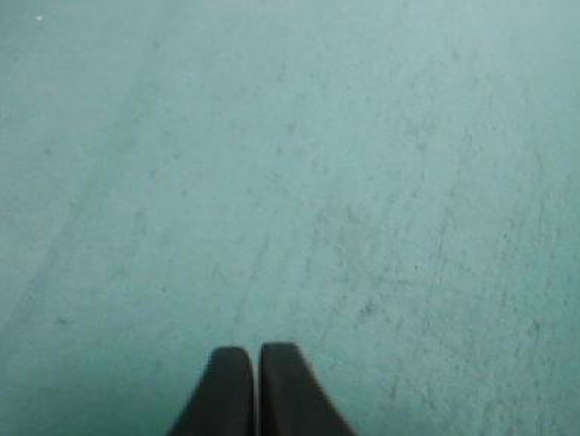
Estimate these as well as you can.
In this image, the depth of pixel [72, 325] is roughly twenty-two centimetres.
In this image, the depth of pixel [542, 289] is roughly thirty-eight centimetres.
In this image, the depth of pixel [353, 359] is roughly twenty-nine centimetres.
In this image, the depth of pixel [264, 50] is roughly twenty-eight centimetres.
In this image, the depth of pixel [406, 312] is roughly thirty-one centimetres.
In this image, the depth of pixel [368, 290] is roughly thirty centimetres.
